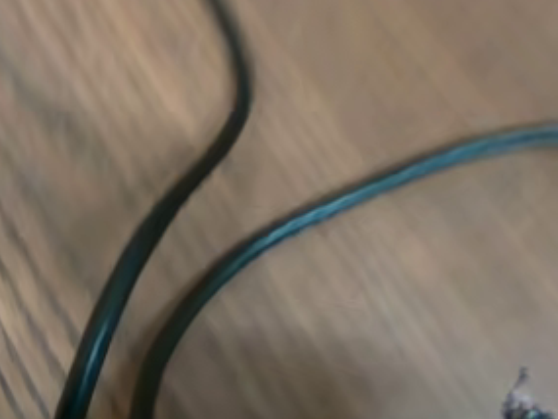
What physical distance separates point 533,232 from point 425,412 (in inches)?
2.23

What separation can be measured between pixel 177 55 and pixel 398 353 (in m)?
0.097

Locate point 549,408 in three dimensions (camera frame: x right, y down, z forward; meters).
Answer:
(0.063, 0.047, 0.152)

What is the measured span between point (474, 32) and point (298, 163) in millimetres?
71

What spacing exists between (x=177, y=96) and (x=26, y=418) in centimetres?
8.7

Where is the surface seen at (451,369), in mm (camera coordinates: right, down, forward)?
(40, 38, 152)

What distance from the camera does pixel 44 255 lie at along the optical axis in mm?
147

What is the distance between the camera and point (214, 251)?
15.3cm

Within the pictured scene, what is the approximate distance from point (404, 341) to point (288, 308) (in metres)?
0.029

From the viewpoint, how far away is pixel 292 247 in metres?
0.157

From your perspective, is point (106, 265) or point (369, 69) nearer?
point (106, 265)

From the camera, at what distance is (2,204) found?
0.149 meters

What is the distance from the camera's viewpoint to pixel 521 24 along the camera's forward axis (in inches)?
7.74

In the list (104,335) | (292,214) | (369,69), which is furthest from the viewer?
(369,69)

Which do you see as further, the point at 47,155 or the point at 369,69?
the point at 369,69

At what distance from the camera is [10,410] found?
0.435 ft

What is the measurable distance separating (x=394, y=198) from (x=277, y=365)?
53mm

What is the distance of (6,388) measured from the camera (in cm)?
13.4

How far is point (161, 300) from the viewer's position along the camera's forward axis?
0.147 meters

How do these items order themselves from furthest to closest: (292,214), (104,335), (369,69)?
(369,69)
(292,214)
(104,335)

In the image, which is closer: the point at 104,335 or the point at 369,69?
the point at 104,335

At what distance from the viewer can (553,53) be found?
7.63 inches

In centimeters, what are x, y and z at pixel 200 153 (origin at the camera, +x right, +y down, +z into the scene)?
(-2.0, -1.4, 16.3)
